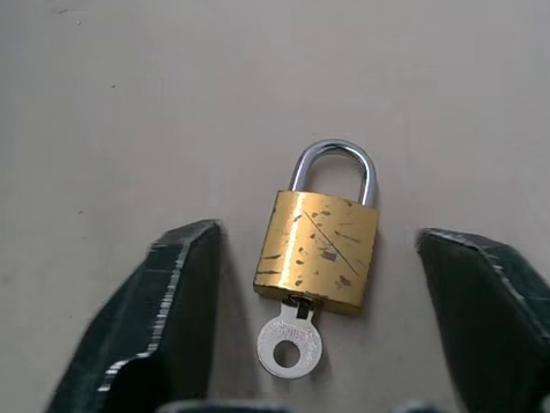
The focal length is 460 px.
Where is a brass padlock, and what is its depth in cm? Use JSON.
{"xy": [320, 237], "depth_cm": 9.7}
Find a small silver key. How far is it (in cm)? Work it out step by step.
Pixel: (284, 329)
Edges: (286, 305), (291, 378)
Apparent span = √((291 − 286)² + (378 − 305)²) = 73 px
Real span ≈ 1.5 cm
Depth = focal length × real span / apparent span = 460 × 1.5 / 73 = 9.5 cm
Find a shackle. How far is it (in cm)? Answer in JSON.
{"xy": [331, 145], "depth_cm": 11.4}
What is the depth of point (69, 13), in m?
0.135
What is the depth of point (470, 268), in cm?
8.0
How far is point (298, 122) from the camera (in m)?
0.122
